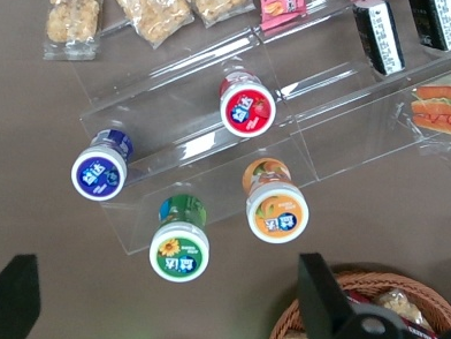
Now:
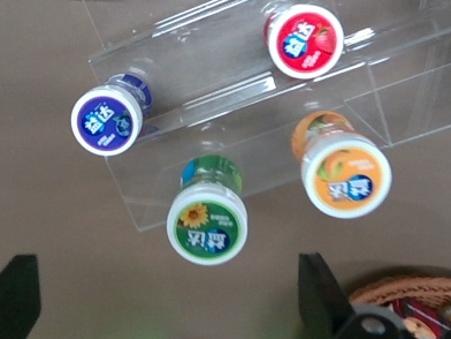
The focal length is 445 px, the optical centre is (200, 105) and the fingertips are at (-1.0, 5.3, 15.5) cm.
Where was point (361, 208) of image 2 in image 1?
[289, 235]
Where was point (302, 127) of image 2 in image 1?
[249, 172]
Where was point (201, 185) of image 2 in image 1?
[174, 223]
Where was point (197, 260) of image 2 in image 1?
[173, 278]
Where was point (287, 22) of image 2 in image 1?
[232, 97]
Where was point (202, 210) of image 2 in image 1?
[175, 243]
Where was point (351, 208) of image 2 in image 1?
[282, 236]
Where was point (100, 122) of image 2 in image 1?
[94, 176]
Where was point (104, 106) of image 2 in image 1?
[97, 164]
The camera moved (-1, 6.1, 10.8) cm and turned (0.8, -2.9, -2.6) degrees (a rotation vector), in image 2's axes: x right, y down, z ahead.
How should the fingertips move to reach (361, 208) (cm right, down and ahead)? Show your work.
Match in image 1: (289, 235)
Lens distortion: small
Corrected for the turn = (289, 235) rotated by (-0.8, 2.9, 2.6) degrees = (307, 248)
Shift in x = 307 - 361 = -54 px
Pixels from centre = 307 - 200 = 107 px
Depth = (focal length * move right - pixels from centre * move ahead) / shift = (445 * (-1) - 107 * 10.8) / (-54) = (-445 - 1155.6) / (-54) = -1600.6 / (-54) = 29.6 cm
Right of the camera = (x - centre x) * depth / focal length = (361 - 200) * 29.6 / 445 = 10.7 cm
Down from the camera = (y - centre y) * depth / focal length = (208 - 105) * 29.6 / 445 = 6.9 cm
From the fingertips = (right, down, depth) - fingertips = (10.7, 6.9, 29.6) - (-1.0, 5.3, 15.5) = (11.7, 1.6, 14.1) cm
Would closing now pinch that exact spot? no
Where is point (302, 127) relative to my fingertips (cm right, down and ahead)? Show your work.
Match in image 1: (249, 172)
Lens distortion: small
Corrected for the turn = (249, 172) rotated by (-0.8, 2.9, 2.6) degrees = (269, 182)
Shift in y = 182 - 127 = 55 px
Pixels from centre = 182 - 105 = 77 px
Depth = (focal length * move down - pixels from centre * move ahead) / shift = (445 * 6.1 - 77 * 10.8) / 55 = (2714.5 - 831.6) / 55 = 1882.9 / 55 = 34.2 cm
Right of the camera = (x - centre x) * depth / focal length = (302 - 200) * 34.2 / 445 = 7.8 cm
Down from the camera = (y - centre y) * depth / focal length = (127 - 105) * 34.2 / 445 = 1.7 cm
From the fingertips = (right, down, depth) - fingertips = (7.8, 1.7, 34.2) - (-1.0, 5.3, 15.5) = (8.8, -3.6, 18.7) cm
Would closing now pinch that exact spot? no
